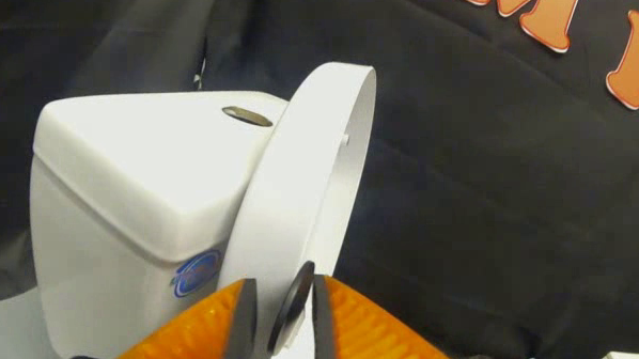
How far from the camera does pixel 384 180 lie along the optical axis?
104.3 centimetres

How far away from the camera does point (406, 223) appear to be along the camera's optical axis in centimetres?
106.3

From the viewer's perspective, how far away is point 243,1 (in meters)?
1.007

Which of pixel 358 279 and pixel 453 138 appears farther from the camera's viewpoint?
pixel 358 279

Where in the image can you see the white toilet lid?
[308,173]

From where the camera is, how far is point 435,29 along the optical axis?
0.865 m

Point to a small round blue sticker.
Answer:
(197,272)

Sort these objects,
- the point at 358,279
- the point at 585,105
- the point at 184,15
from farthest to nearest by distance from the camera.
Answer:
the point at 358,279 → the point at 184,15 → the point at 585,105

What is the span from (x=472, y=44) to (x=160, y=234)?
979 mm

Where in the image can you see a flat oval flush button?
(247,115)

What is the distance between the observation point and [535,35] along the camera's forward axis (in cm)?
78.0

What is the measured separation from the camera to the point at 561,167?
2.850ft

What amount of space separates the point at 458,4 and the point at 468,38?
11.9 centimetres

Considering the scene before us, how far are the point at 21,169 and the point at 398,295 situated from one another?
50.55 inches

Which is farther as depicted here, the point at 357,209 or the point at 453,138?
the point at 357,209

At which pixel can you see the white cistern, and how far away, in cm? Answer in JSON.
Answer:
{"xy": [121, 216], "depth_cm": 14.5}

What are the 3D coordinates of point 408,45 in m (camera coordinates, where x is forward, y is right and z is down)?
(0.903, 0.261, -0.428)

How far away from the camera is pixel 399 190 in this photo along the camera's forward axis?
1039mm

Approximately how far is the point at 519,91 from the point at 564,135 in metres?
0.208

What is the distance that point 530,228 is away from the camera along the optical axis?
0.948 meters

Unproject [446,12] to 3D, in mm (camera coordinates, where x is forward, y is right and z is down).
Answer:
(838, 372, -528)
